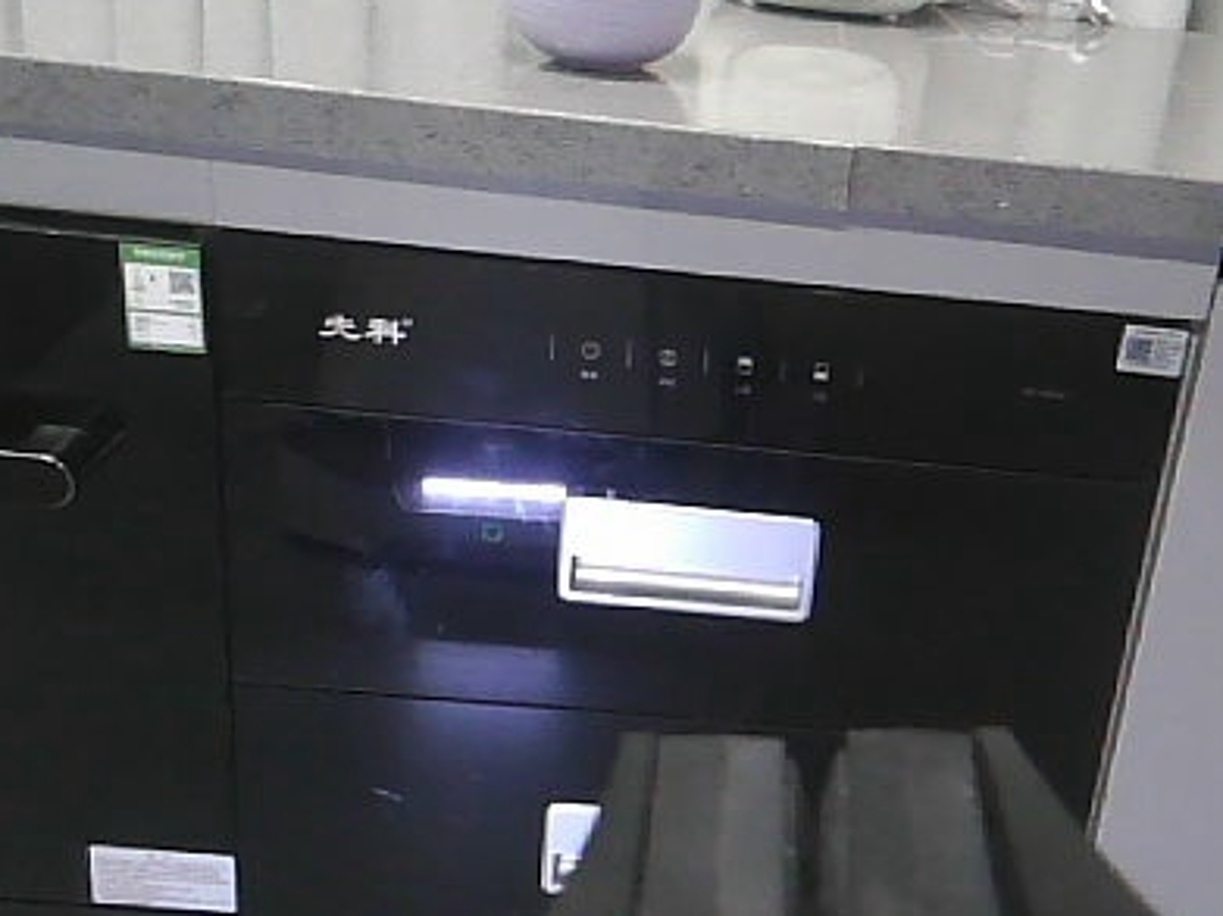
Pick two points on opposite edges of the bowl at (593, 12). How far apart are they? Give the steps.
Physical size ≈ 11.7 cm
Endpoints: (507, 4), (693, 22)
Size in the image = √((693 − 507)² + (22 − 4)²) = 187 px
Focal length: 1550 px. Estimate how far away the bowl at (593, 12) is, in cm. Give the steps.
Depth = focal length × physical size / size in the image = 1550 × 11.7 / 187 = 97.0 cm
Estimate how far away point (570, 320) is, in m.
0.944
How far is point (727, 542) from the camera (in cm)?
100.6
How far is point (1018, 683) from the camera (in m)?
1.050
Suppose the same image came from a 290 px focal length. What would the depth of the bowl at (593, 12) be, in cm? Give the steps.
Depth = focal length × physical size / size in the image = 290 × 11.7 / 187 = 18.1 cm
